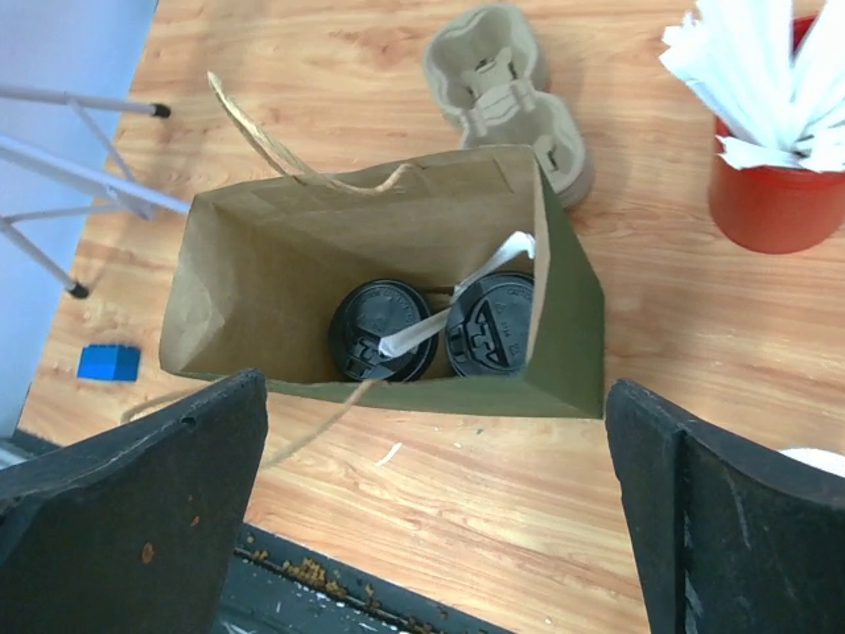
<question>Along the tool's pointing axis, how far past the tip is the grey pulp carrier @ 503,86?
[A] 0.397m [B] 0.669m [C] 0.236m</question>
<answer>A</answer>
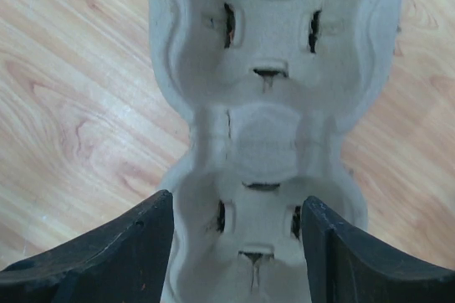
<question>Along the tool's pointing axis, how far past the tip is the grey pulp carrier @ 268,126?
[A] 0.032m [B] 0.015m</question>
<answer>A</answer>
